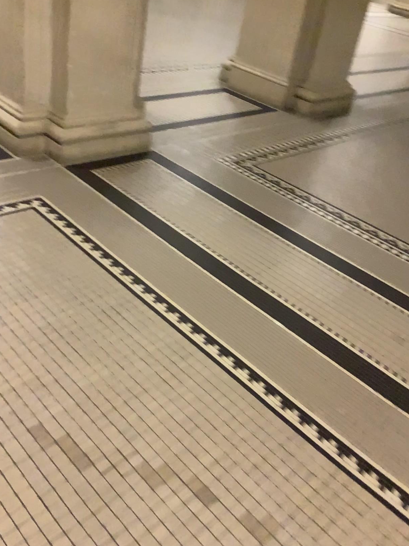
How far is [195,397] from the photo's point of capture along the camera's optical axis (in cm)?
189

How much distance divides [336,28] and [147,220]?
302 cm

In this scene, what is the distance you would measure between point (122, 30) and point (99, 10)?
209 mm

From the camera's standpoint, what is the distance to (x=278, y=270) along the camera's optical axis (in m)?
2.68

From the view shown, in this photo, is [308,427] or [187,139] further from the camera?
[187,139]

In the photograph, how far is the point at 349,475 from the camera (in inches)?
67.9

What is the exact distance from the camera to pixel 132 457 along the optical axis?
1.64 m

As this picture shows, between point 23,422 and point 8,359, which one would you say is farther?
point 8,359

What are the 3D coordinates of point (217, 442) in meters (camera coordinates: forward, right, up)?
(1.75, 0.04, -0.55)

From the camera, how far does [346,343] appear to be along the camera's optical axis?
2278 millimetres

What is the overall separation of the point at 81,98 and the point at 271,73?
2.34 metres

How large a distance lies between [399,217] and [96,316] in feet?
7.22

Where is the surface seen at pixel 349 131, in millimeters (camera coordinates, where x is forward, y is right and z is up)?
(4888, 1311, 1277)

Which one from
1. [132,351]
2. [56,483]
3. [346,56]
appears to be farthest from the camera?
[346,56]

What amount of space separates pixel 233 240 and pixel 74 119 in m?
1.29

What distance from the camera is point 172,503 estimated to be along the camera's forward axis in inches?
60.6

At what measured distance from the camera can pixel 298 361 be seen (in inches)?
84.1

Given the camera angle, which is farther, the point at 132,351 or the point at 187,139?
the point at 187,139

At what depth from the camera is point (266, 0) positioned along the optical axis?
4.81m

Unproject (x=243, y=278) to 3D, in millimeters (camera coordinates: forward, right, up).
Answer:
(2569, 185, -26)

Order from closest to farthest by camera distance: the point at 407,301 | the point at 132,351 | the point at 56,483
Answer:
1. the point at 56,483
2. the point at 132,351
3. the point at 407,301

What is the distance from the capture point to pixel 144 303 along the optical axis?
228 centimetres

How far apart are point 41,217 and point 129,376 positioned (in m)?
1.18
